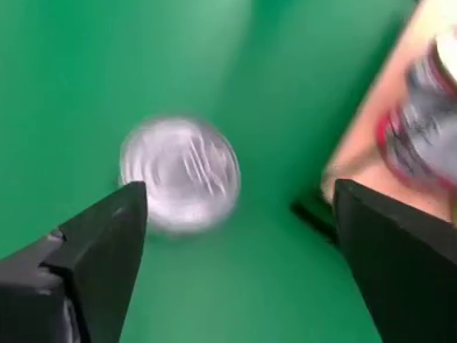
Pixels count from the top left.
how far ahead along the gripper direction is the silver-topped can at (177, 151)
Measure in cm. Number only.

15.4

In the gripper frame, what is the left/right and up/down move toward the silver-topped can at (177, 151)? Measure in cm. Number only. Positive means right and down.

(-3.0, 5.3)

